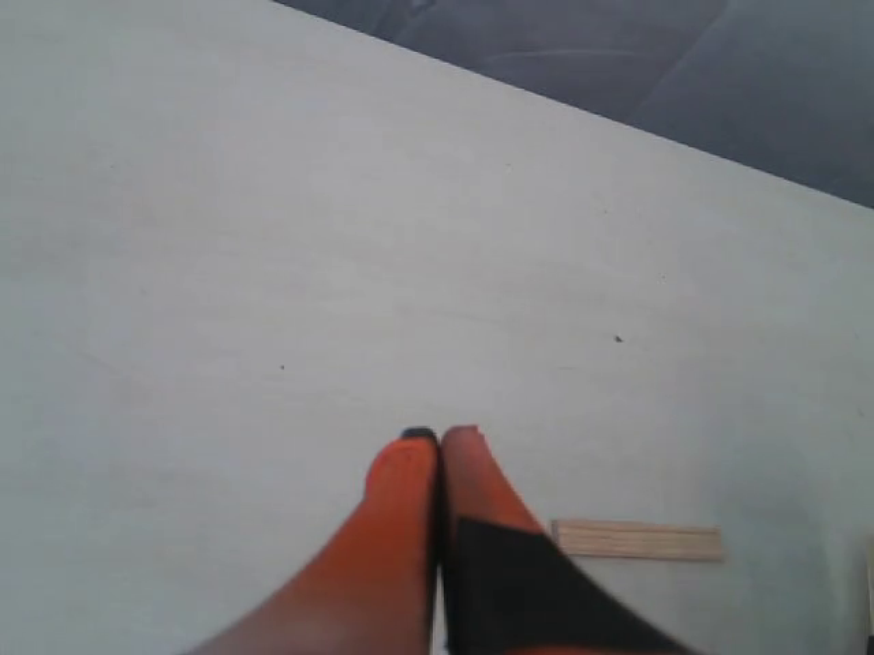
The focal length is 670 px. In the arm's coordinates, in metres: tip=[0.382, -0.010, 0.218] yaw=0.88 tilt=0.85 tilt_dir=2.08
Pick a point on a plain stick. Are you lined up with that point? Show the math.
Plain stick: pixel (638, 542)
Spot straight below the gripper: (244, 552)
Error right in the picture ≈ 0.221 m
Error up in the picture ≈ 0.012 m
Picture right, in the arm's axes = (cos(yaw), sin(yaw)) = (cos(0.88), sin(0.88)) = (0.637, 0.771)
Picture up, in the arm's axes = (-sin(yaw), cos(yaw)) = (-0.771, 0.637)
Move = error right × picture right + error up × picture up = 0.221 × (0.637, 0.771) + 0.012 × (-0.771, 0.637) = (0.132, 0.178) m
Target = tip + move = (0.382, -0.010) + (0.132, 0.178) = (0.514, 0.168) m
Distance to move = √(0.132² + 0.178²) = 0.222 m
Lined up (within 0.02 m)? 0.222 ≥ 0.02, so no
